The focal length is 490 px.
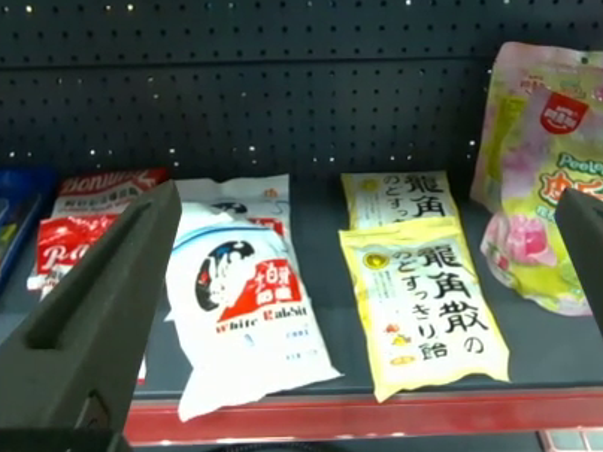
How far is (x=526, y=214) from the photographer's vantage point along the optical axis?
45.1 centimetres

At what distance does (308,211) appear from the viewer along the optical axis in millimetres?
576

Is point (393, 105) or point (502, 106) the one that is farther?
point (393, 105)

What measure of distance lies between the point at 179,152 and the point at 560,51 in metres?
0.422

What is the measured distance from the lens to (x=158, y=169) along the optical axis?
0.601 m

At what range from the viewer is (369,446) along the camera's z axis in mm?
770

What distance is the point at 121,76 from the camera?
0.524 metres

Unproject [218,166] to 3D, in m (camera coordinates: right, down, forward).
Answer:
(-0.100, -0.072, 0.604)

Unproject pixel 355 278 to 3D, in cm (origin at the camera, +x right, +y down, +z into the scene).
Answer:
(5.5, 5.3, 49.4)

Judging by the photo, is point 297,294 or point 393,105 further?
point 393,105

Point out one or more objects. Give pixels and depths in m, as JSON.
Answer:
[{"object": "white candy bag", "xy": [239, 290], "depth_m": 0.448}, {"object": "pink-green pouch", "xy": [590, 170], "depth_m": 0.400}]

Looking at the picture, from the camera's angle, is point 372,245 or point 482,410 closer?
point 482,410

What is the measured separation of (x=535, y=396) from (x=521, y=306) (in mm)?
93

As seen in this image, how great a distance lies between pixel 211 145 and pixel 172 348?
24.1cm

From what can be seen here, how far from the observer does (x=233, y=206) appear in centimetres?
55.0

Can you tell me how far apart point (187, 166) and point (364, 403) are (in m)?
0.347

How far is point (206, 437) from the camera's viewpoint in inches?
17.07

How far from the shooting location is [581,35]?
484mm
